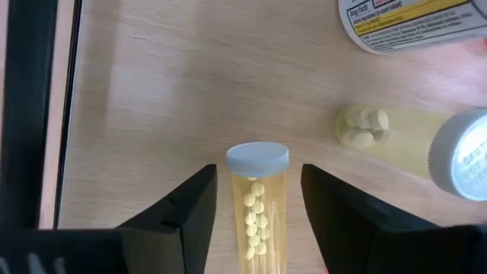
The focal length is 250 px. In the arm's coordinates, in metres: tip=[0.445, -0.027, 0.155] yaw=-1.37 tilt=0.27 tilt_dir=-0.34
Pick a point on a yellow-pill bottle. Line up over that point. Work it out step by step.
Yellow-pill bottle: pixel (257, 213)
Going straight down, the gripper lands at: (265, 178)
Offset right in the picture ~ -0.003 m
Offset up in the picture ~ -0.018 m
Picture right, in the arm's axes = (cos(yaw), sin(yaw)) = (cos(-1.37), sin(-1.37)) = (0.199, -0.980)
Picture up, in the arm's axes = (-sin(yaw), cos(yaw)) = (0.980, 0.199)
Move = offset right * picture right + offset up * picture up = -0.003 * (0.199, -0.980) + (-0.018) * (0.980, 0.199) = (-0.018, -0.001) m
Target = tip + move = (0.445, -0.027) + (-0.018, -0.001) = (0.427, -0.028) m
Length of the move = sqrt((-0.018)**2 + (-0.001)**2) = 0.018 m
Lined up before the move (within 0.02 m)? 0.018 < 0.02, so yes
